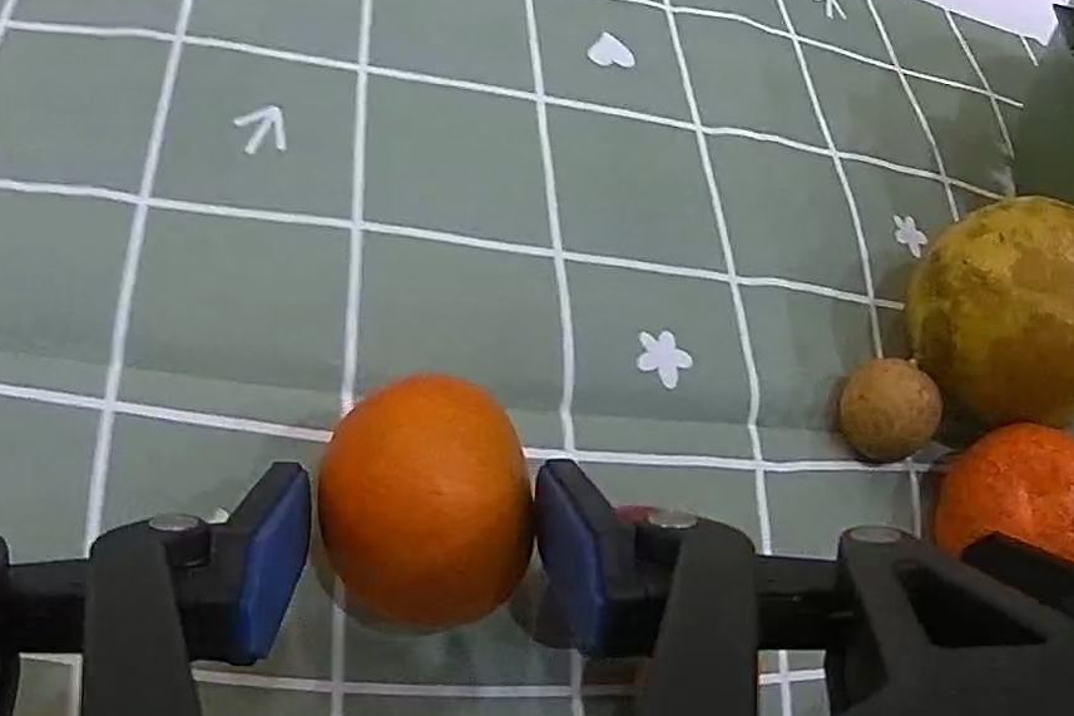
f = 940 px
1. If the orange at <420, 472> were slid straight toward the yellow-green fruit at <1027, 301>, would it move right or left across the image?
right
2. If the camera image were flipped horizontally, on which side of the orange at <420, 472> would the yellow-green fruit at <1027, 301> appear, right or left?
left
